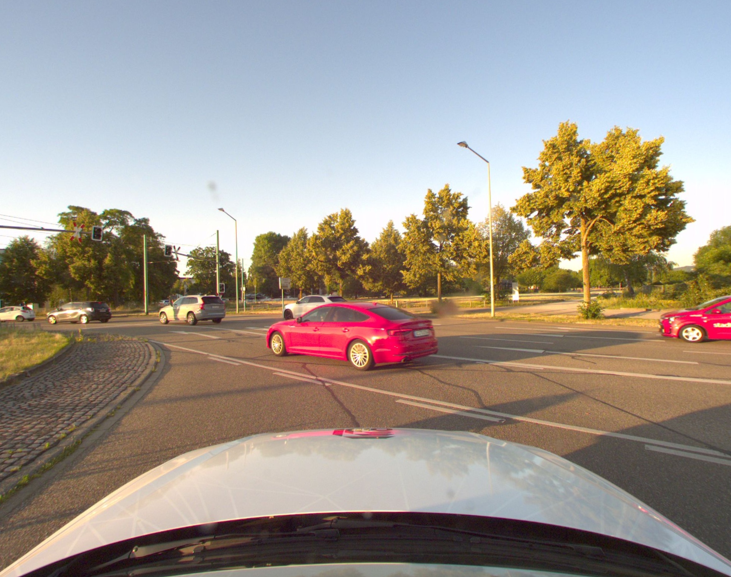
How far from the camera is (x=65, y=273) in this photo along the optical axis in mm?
38089

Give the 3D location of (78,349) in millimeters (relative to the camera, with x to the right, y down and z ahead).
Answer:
(-8371, 1755, 10439)

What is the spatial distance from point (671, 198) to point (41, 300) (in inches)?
2494

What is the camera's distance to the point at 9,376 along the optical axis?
595cm

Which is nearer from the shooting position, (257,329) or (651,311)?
(257,329)

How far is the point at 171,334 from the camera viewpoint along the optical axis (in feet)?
51.8

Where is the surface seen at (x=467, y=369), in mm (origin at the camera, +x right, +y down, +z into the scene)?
(2034, 1612, 7395)

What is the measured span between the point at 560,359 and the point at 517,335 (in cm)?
506

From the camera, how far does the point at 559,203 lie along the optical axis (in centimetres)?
1936

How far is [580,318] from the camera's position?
19.3 meters

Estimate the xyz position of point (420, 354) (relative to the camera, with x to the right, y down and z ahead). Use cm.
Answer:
(101, 122, 682)

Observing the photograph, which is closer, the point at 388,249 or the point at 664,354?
the point at 664,354

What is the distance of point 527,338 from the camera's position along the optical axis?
12.6 metres

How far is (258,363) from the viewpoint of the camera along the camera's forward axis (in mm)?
8241

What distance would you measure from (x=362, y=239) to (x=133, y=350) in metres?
25.1

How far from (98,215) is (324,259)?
3535 centimetres

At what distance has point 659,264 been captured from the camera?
42.1 metres

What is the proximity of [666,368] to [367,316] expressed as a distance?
19.9 feet

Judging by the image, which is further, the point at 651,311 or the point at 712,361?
the point at 651,311

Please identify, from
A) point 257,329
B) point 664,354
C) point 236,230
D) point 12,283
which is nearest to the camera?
point 664,354

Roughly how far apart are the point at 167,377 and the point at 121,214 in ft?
165

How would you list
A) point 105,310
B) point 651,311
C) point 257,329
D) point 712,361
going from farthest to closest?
point 105,310, point 651,311, point 257,329, point 712,361

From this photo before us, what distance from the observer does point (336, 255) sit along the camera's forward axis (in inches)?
1295
